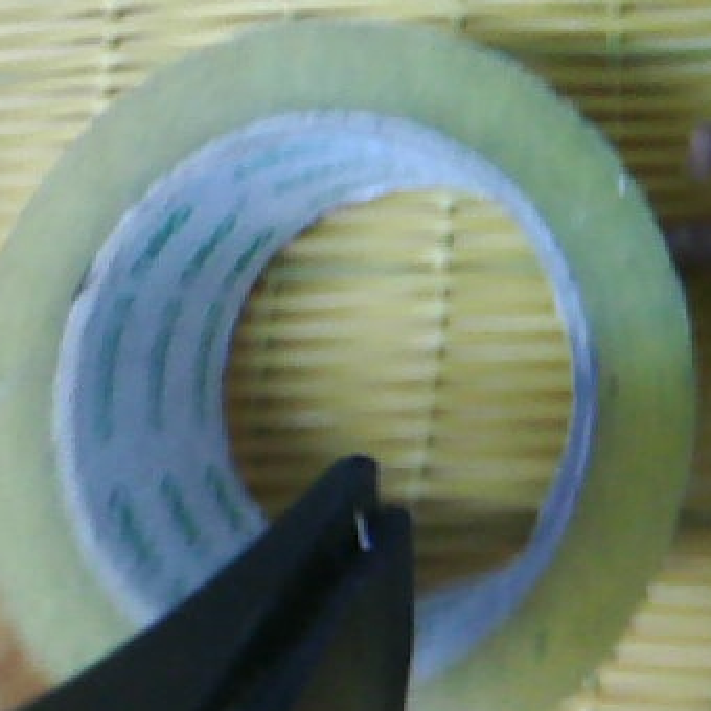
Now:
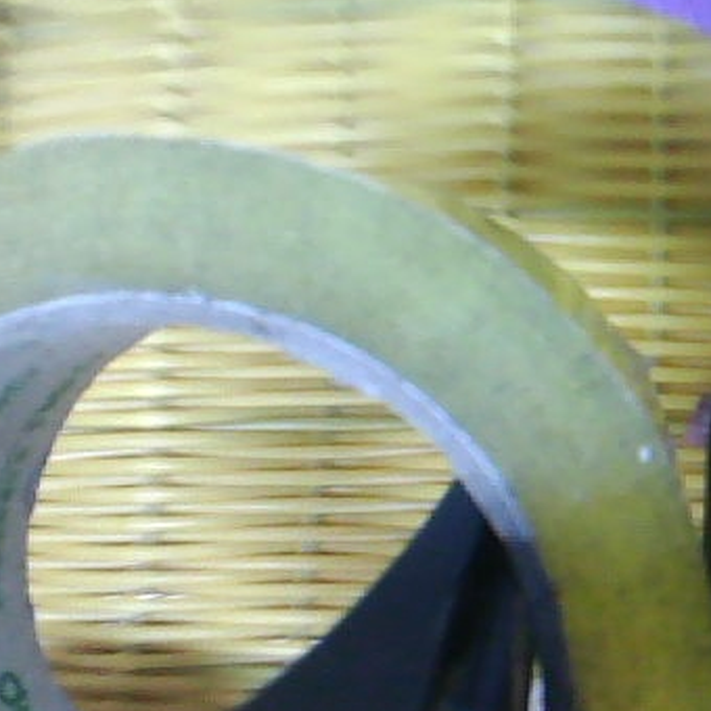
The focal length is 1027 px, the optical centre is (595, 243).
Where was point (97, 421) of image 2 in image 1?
hidden
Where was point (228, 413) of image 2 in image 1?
hidden
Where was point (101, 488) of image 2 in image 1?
hidden
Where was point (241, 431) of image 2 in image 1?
hidden
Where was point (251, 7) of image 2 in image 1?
out of view
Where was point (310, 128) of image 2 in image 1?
out of view
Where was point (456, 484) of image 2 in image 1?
on the gripper
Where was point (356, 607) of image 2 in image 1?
on the gripper
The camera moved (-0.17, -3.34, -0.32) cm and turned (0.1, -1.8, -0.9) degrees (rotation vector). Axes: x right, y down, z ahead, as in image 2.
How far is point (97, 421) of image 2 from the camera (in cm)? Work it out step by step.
Same point in image 1: hidden, so can't triangulate
Depth by eye ≈ 21.8 cm
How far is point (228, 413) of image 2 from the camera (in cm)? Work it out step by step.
Same point in image 1: hidden, so can't triangulate
Depth by eye ≈ 21.7 cm
